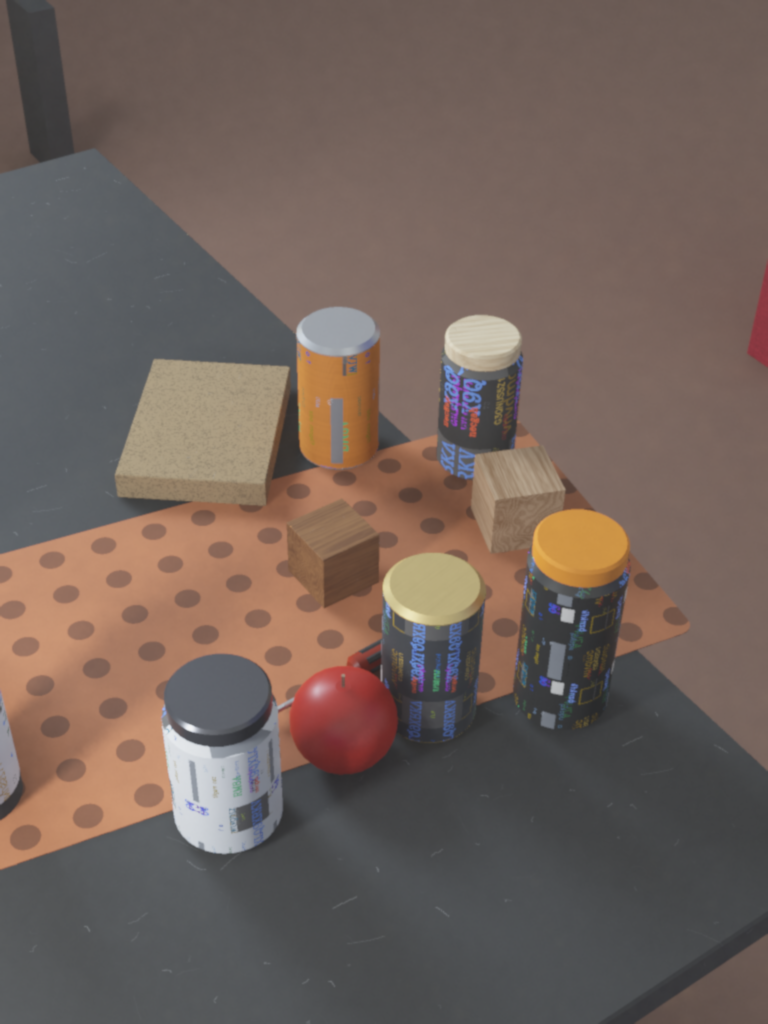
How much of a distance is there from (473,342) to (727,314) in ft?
5.962

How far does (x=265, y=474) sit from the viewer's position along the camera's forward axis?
1151 mm

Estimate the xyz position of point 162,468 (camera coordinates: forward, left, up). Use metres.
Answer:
(1.155, 0.178, 0.035)

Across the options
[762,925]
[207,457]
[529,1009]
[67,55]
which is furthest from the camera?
[67,55]

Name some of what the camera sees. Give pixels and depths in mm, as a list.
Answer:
- box (205, 433): 1189 mm

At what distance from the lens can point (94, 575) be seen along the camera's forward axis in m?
1.095

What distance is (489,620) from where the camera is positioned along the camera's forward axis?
1.066 meters

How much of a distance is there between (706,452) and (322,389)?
147.9 centimetres

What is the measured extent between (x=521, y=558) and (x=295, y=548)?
0.584 ft

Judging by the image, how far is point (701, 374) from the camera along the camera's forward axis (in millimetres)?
2659

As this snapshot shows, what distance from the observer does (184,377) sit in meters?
1.248

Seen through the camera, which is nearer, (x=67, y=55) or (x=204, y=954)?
(x=204, y=954)

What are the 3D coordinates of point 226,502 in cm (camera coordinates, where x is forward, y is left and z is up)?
(115.8, 12.7, 0.8)

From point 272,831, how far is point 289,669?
14.5 centimetres

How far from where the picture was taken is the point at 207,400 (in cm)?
122.3

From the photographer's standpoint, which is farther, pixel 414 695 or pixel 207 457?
pixel 207 457

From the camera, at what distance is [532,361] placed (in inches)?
105.60

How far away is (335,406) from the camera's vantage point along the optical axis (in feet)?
3.757
